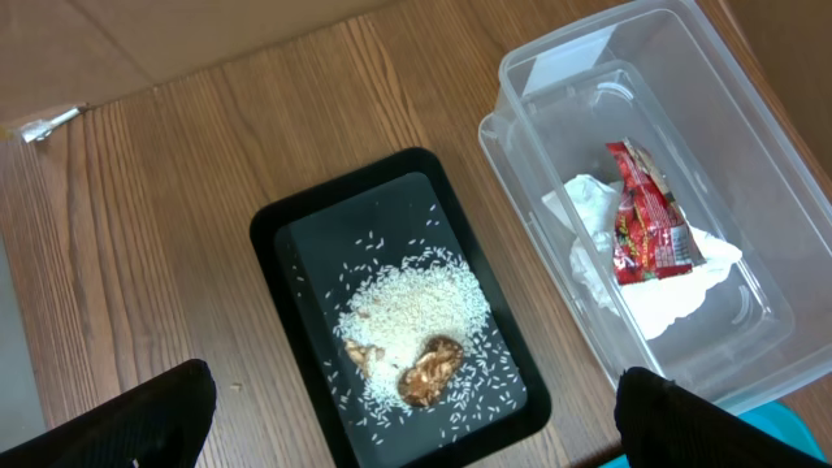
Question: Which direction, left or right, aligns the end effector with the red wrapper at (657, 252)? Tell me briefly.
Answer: My answer: right.

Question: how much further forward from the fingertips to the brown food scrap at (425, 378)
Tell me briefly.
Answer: About 21.4 centimeters.

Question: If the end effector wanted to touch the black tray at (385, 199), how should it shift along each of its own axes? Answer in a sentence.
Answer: Measured from the fingertips in the tool frame, the black tray at (385, 199) lies 3.2 centimeters to the left, 8.1 centimeters down and 32.5 centimeters forward.

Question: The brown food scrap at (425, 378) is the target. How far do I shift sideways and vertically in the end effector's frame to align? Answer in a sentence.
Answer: Move 0.7 centimeters to the right and 21.1 centimeters down.

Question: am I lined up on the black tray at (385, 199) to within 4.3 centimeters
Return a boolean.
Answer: false

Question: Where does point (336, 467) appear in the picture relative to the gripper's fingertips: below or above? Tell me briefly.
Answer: Point (336, 467) appears below the gripper's fingertips in the picture.

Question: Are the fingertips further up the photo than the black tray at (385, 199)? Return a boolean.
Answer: False.

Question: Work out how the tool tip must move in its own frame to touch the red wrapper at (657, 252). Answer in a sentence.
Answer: The hand-frame displacement from the fingertips to the red wrapper at (657, 252) is 20.5 centimeters to the right, 9.9 centimeters down and 24.6 centimeters forward.

